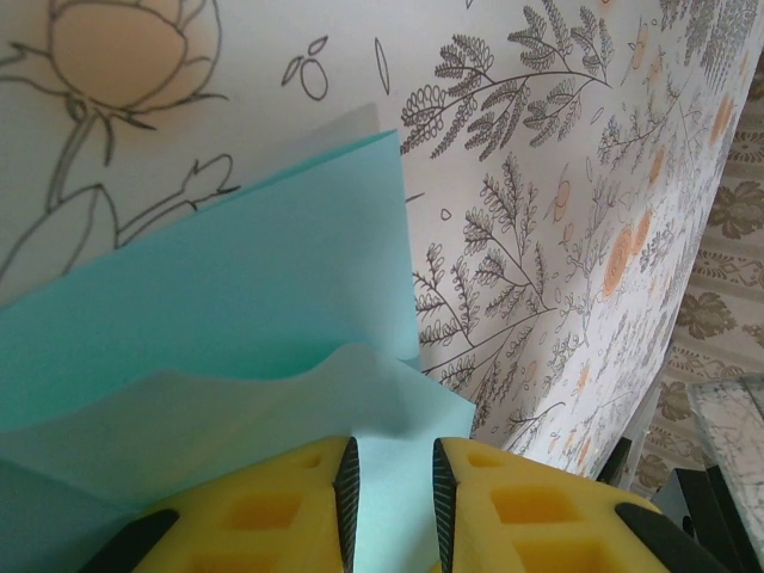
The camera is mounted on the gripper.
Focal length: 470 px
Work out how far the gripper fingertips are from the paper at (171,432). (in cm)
About 4.5 cm
